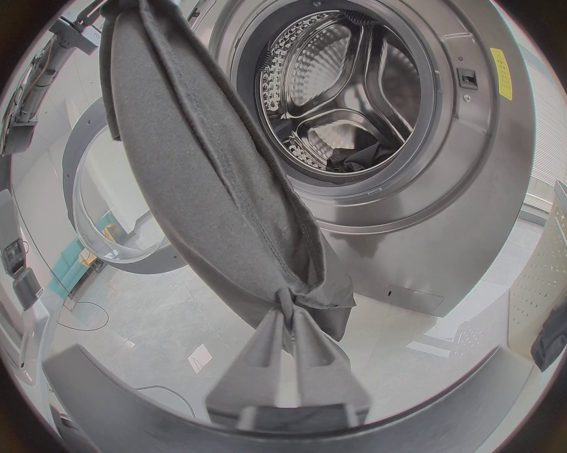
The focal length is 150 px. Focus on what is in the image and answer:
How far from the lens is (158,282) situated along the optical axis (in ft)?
2.370

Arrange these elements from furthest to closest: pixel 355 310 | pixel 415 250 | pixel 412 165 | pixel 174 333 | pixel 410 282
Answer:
pixel 174 333
pixel 355 310
pixel 410 282
pixel 415 250
pixel 412 165

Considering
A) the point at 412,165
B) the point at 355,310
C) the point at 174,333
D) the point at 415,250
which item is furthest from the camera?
the point at 174,333

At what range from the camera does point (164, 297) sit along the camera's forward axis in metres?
0.603

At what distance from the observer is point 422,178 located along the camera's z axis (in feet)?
0.471

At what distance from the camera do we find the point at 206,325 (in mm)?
438

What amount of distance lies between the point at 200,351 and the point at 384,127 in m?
0.852

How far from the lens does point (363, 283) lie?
13.09 inches

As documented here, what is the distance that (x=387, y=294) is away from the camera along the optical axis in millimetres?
303

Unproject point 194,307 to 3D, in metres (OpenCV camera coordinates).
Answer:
(-0.355, 0.319, 0.515)

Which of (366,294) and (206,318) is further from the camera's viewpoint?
(206,318)

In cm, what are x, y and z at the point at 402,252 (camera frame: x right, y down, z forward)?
(20.2, 4.4, 22.0)

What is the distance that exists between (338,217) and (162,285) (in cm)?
95.1

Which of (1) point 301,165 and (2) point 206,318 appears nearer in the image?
(1) point 301,165

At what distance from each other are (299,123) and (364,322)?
63.9cm

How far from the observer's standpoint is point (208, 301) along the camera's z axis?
521 mm

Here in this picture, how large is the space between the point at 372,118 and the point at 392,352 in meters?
0.582

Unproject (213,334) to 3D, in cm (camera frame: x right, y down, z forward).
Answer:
(-22.8, 34.8, 40.7)

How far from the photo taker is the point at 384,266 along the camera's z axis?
0.263 m

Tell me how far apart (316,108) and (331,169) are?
24.9 cm

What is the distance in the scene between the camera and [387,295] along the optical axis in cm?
30.4

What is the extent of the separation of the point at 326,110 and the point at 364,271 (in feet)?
1.508

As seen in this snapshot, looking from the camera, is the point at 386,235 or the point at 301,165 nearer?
the point at 386,235
